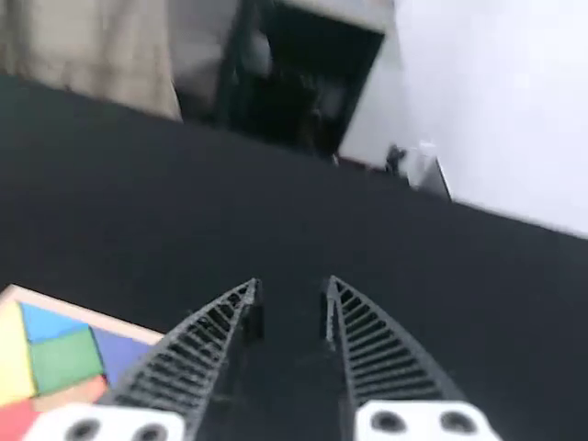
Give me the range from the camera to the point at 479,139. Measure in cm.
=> The point at 479,139 sits about 132.5 centimetres away.
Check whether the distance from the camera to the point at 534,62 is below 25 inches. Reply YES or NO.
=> NO.
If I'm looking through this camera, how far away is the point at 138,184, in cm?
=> The camera is 38.4 centimetres from the point at 138,184.
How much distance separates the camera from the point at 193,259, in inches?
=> Roughly 13.2 inches from the viewpoint.
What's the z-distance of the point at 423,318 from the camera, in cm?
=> About 34.8 centimetres from the camera.
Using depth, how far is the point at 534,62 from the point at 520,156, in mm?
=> Looks like 259 millimetres.
